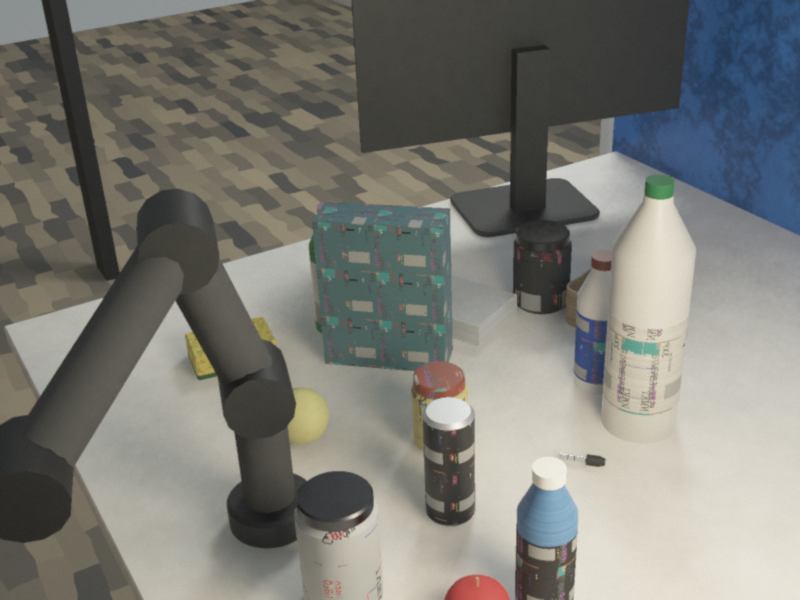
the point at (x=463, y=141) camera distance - 3.8 metres
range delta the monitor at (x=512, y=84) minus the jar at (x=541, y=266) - 0.2 metres
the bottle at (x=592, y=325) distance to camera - 1.3 metres
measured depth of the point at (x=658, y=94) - 1.7 metres
